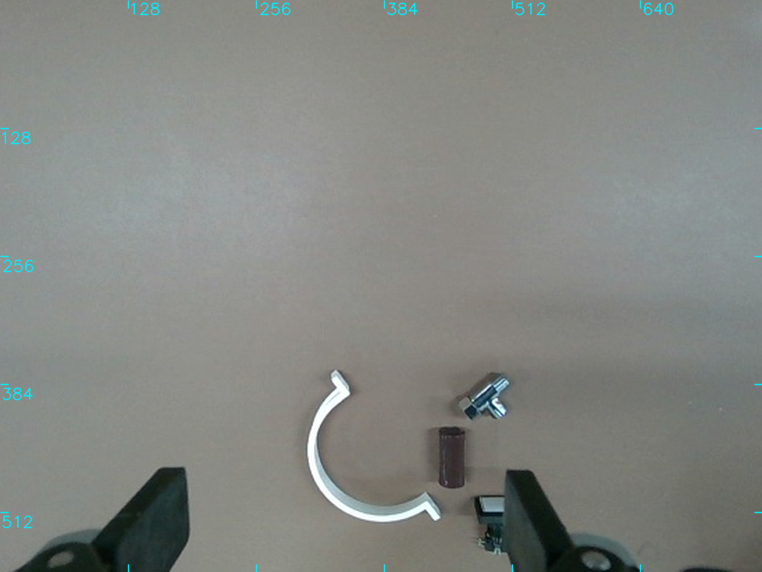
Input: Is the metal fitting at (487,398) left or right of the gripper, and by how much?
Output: 5.0 inches to the right.
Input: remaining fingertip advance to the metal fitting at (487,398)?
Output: Approx. 16.6 inches.
